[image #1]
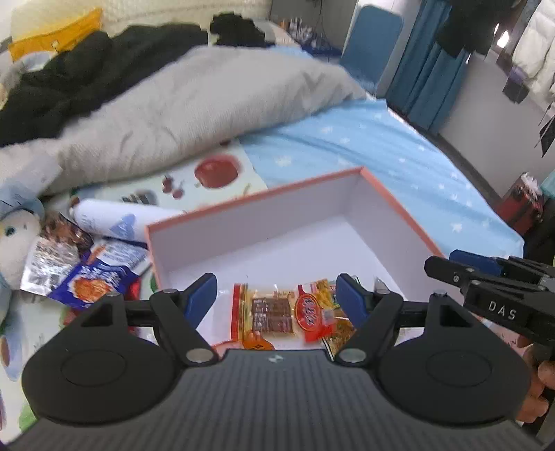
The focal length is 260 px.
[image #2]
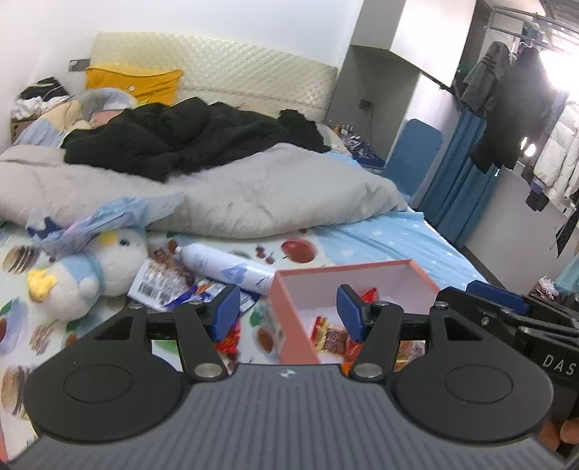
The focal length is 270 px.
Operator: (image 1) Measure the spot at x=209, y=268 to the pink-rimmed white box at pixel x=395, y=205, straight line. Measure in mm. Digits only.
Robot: 298
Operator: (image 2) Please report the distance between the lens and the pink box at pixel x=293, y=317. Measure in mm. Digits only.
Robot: 370
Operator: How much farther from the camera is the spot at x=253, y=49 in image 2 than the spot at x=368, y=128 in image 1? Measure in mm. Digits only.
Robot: 859
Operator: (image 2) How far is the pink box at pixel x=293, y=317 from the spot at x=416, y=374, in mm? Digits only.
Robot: 331
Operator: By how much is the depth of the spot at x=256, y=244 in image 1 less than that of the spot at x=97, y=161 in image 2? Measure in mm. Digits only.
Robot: 178
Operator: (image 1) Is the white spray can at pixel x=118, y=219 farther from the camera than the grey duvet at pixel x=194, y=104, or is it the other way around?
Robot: grey duvet
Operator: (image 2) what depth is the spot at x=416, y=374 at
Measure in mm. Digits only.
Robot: 54
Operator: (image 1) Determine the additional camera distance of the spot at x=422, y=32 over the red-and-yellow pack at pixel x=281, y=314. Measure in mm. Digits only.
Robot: 1199
